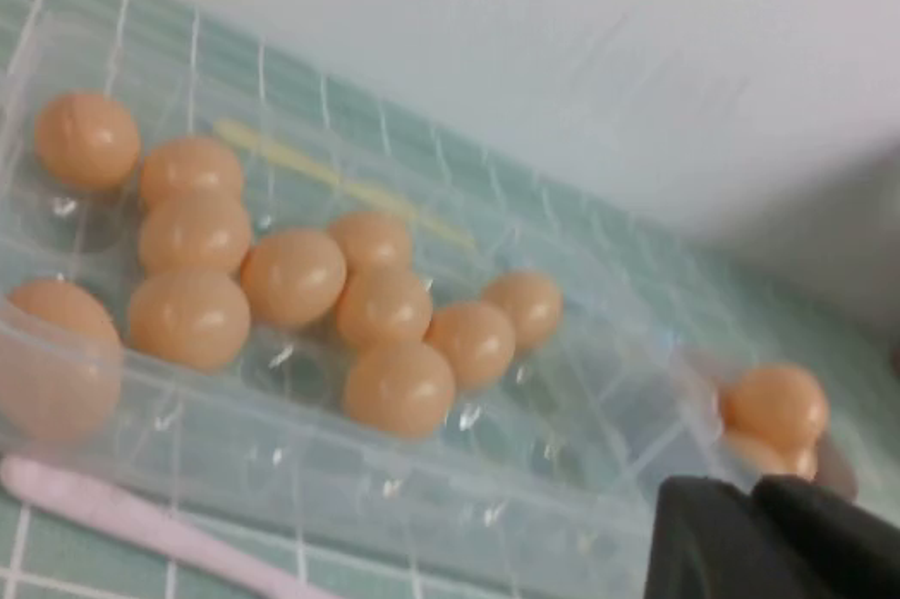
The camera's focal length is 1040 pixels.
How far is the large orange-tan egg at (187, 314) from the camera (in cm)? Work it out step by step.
Actual span ≈ 4.5 cm
Edges: (133, 298), (248, 332)
Span in pixels = √((248 − 133)² + (332 − 298)²) = 120 px
Depth = focal length × actual span / span in pixels = 1040 × 4.5 / 120 = 39.0 cm
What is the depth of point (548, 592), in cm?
40.1
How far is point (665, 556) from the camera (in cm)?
11.2
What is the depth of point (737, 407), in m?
0.53
